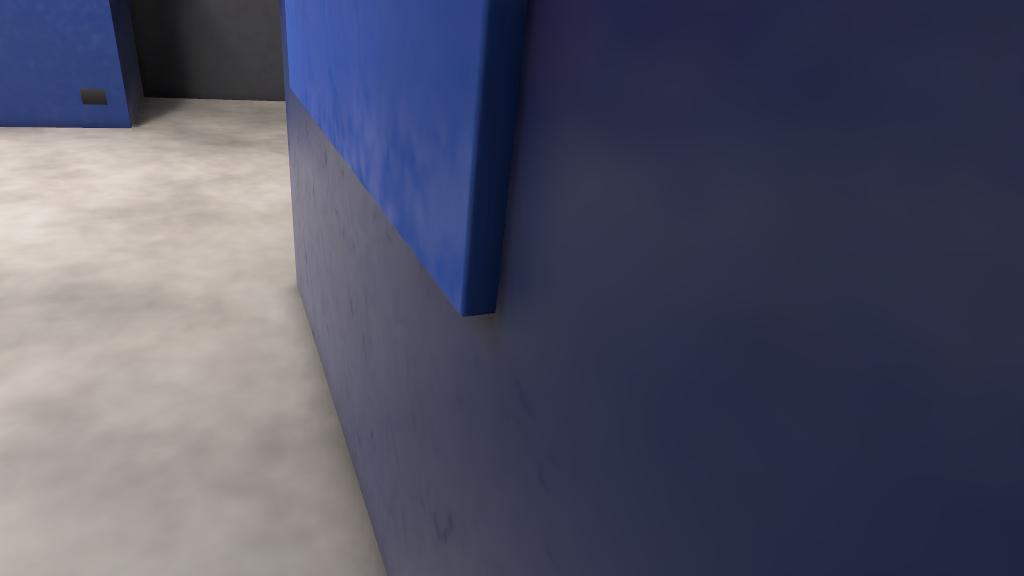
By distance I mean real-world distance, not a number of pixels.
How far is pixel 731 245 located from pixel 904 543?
6.1 cm

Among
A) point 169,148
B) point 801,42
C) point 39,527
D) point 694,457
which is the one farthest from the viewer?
point 169,148

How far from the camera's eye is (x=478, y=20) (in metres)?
0.192

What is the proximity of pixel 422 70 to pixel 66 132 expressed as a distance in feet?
6.293

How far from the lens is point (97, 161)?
1.475m

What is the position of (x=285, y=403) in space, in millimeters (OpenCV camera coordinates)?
(-275, 140, 718)

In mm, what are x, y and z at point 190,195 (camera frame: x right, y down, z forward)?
(-721, -207, 1327)

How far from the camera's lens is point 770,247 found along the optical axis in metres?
0.116

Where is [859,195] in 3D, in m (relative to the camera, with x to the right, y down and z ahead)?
(0.058, -0.015, 0.099)

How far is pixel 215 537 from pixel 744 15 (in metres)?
0.599

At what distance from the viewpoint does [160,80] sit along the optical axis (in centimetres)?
220.7

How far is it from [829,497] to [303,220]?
2.604 feet

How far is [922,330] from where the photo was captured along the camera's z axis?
92 mm

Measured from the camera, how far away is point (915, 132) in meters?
0.090

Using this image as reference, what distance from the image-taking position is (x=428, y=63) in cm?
24.0

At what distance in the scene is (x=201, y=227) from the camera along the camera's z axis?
3.845ft

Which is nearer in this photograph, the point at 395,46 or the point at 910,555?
the point at 910,555

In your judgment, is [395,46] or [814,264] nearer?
[814,264]

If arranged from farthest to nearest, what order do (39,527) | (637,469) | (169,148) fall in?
(169,148), (39,527), (637,469)

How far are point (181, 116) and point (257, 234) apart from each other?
1133 millimetres

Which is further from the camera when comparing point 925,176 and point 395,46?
point 395,46

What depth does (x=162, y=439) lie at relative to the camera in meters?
0.643

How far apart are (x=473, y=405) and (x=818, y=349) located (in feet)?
0.622
